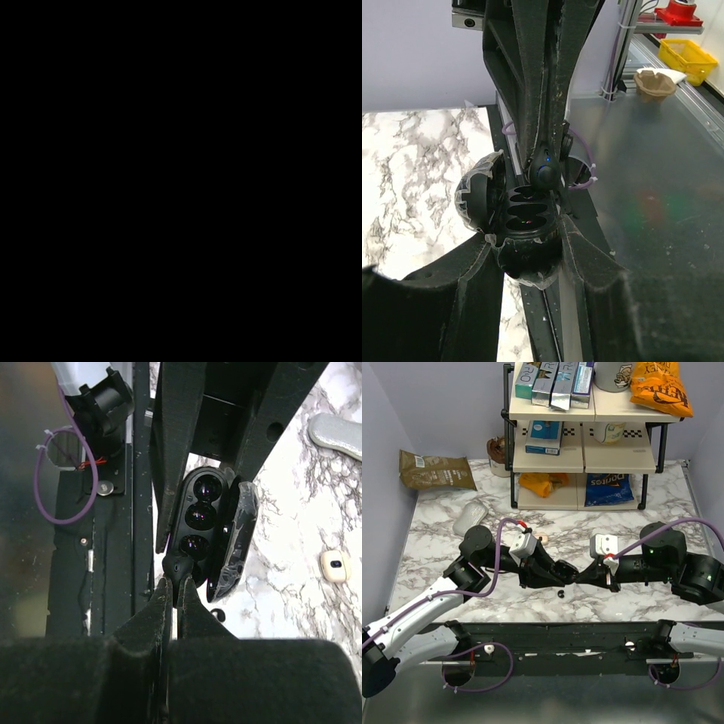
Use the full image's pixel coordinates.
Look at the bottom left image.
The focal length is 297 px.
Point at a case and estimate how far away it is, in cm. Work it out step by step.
Position in the image: (201, 511)
Edges: (173, 524), (249, 543)
Apparent size = √((249 - 173)² + (543 - 524)²) = 78 px
Real size ≈ 4.1 cm
Distance = focal length × real size / apparent size = 297 × 4.1 / 78 = 15.6 cm
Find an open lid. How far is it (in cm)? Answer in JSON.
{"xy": [234, 541], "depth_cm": 14.4}
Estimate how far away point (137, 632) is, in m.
0.080
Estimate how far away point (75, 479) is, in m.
0.509
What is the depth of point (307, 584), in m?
0.488
